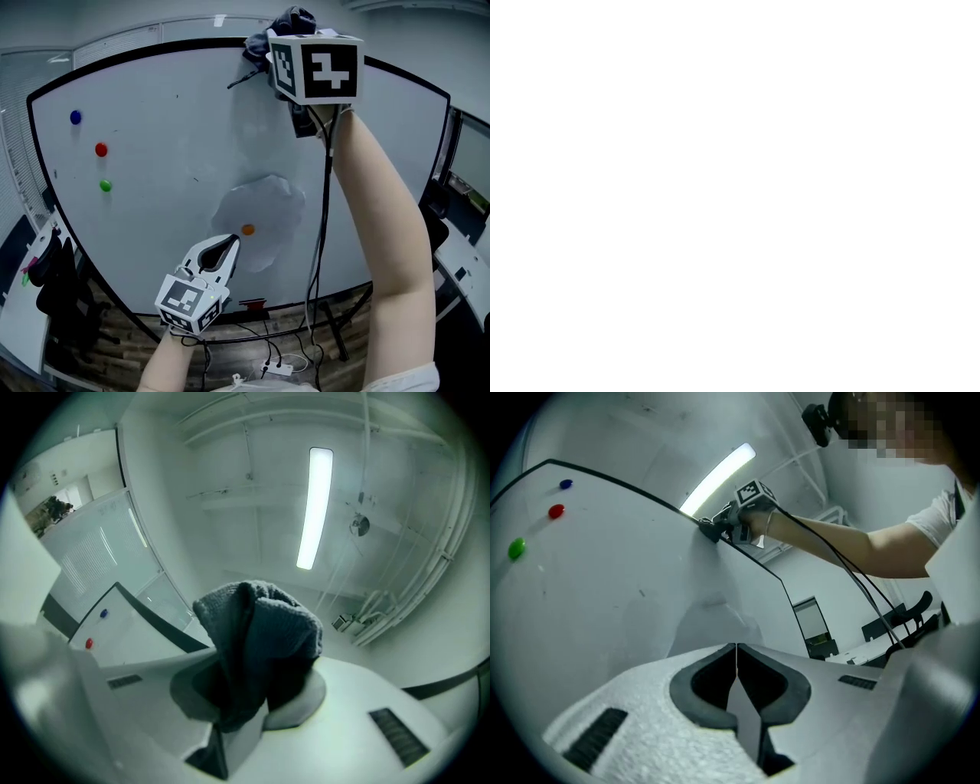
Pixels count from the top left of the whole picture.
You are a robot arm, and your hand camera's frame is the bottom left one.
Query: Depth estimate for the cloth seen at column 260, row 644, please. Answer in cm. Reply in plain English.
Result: The cloth seen at column 260, row 644 sits about 7 cm away.
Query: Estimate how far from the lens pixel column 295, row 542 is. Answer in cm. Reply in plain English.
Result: Estimated at 187 cm.
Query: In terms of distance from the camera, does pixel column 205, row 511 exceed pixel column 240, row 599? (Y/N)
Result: Y.
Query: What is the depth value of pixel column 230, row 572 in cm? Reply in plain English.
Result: The camera is 303 cm from pixel column 230, row 572.
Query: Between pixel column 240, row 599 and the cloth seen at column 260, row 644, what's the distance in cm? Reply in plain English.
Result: Roughly 3 cm.
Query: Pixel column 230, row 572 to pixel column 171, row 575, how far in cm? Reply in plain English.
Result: That's roughly 155 cm.
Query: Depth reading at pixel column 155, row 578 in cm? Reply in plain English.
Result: Somewhere near 150 cm.
